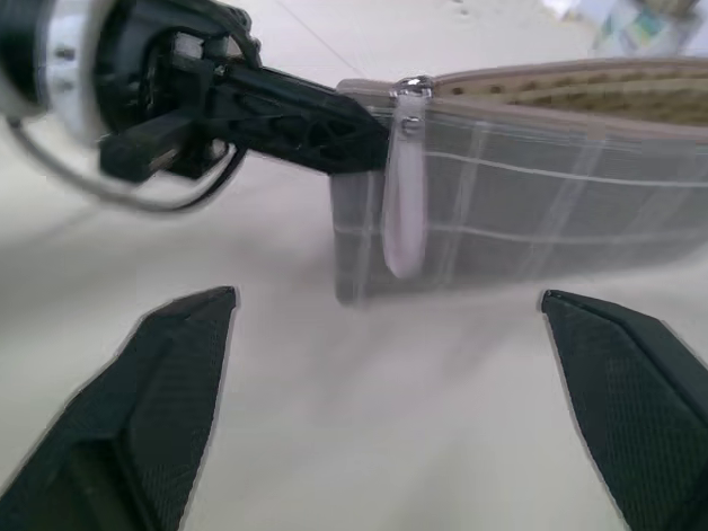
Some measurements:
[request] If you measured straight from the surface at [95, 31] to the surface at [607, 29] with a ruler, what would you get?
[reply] 589 millimeters.
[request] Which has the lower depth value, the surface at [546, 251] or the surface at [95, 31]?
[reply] The surface at [95, 31].
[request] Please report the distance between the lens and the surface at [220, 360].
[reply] 93 millimeters.
